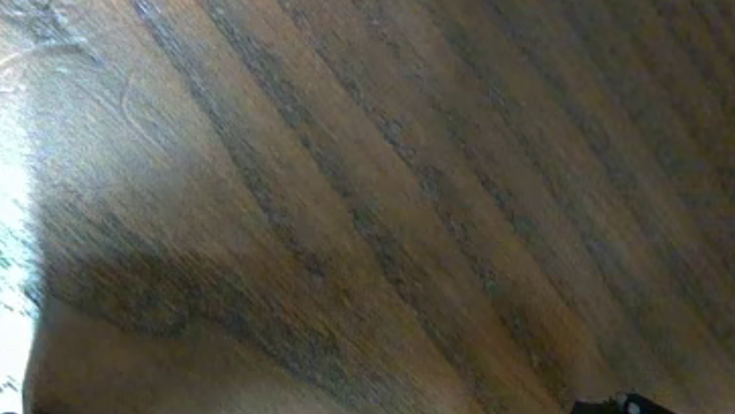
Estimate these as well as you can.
Operator: Let me check the distance from pixel (x=226, y=307) to pixel (x=415, y=76). Answer in centimetres.
Robot: approximately 4.2 centimeters
Operator: Are the camera and pixel (x=226, y=307) separated by more than 12 centimeters? Answer yes or no.
Robot: no
Operator: What's the z-distance of pixel (x=415, y=76) from the camera (centimetres)?
Robot: approximately 9.1 centimeters
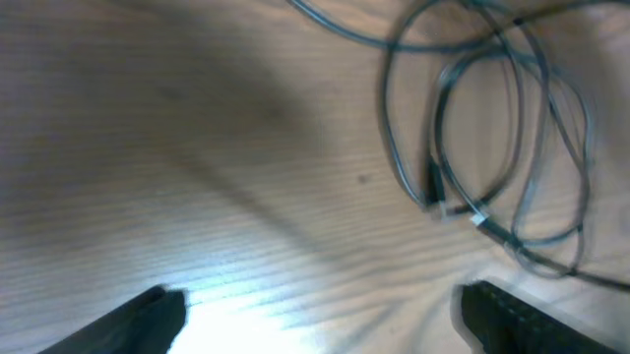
Operator: Let me check the distance from pixel (x=614, y=51) to pixel (x=2, y=180). Answer in centimetres.
Robot: approximately 56.7 centimeters
Operator: Are the camera and pixel (x=2, y=180) separated by more than 8 centimeters? Answer yes or no.
Robot: yes
Operator: What's the z-distance of pixel (x=427, y=308) from the camera (centimetres)?
Robot: approximately 23.6 centimeters
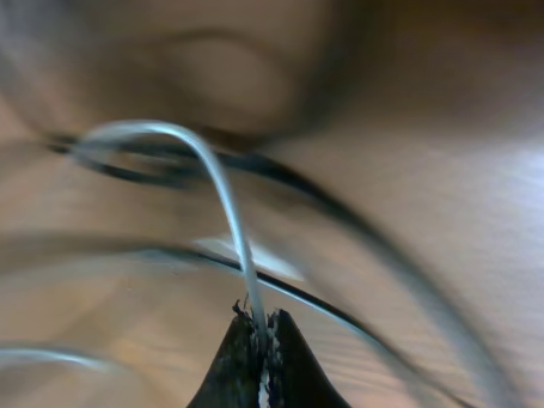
Operator: Let me check the distance from pixel (x=514, y=343) to pixel (x=450, y=13). Answer in centimetres.
Robot: approximately 10.3 centimeters
Operator: Are the camera and pixel (x=456, y=79) separated by more than 5.5 centimeters? Answer yes or no.
Robot: yes
Operator: What's the z-distance of pixel (x=176, y=113) from the camera (centimetres)?
Robot: approximately 16.3 centimeters
